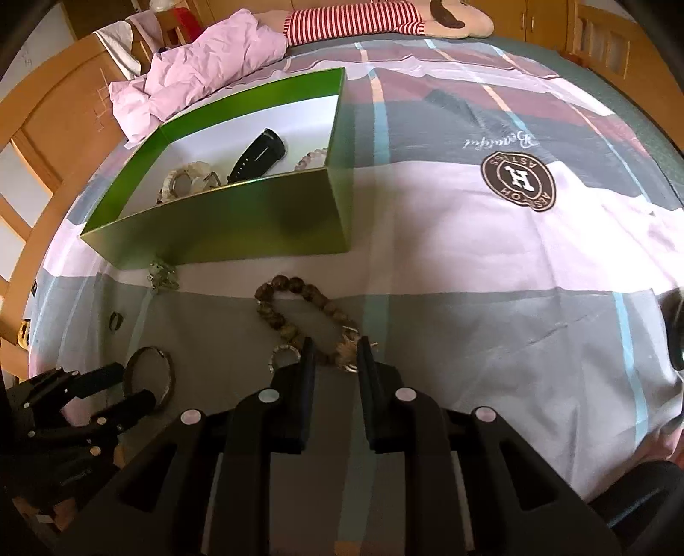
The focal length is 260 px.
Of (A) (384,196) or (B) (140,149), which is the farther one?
(B) (140,149)

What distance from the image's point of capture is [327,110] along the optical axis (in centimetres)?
26.6

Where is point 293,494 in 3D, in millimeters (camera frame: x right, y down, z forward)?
(-25, 121, 109)

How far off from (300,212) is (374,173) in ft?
0.343

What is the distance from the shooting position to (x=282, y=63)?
536 mm

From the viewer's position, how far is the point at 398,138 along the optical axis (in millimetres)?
241

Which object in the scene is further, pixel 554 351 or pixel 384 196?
pixel 384 196

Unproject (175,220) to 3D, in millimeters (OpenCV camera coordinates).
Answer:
(-113, -40, 154)

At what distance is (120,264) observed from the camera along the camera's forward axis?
0.216 meters

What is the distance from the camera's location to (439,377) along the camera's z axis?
0.429 feet

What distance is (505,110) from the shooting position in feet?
0.832

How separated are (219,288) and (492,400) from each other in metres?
0.200

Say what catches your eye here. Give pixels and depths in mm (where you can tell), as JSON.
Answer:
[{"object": "brown bead bracelet", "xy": [295, 284]}, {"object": "green box", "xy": [239, 222], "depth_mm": 157}, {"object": "striped plush toy", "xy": [354, 19]}, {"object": "black watch", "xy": [261, 154], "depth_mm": 236}, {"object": "crumpled pink quilt", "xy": [192, 76], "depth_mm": 458}, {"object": "white watch", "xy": [187, 184], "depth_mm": 243}]

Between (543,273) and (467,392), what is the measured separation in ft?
0.332

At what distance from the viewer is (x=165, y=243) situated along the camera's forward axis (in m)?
0.179

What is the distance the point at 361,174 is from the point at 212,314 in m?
0.171

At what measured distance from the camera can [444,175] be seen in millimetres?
205

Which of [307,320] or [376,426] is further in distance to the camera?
[307,320]
